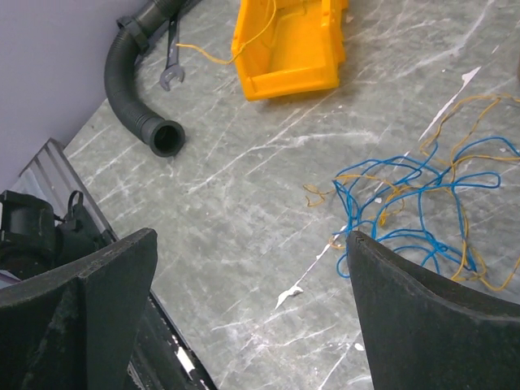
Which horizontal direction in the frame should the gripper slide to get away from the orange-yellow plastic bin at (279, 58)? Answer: left
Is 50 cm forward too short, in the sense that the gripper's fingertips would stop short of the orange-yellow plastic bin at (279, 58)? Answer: no
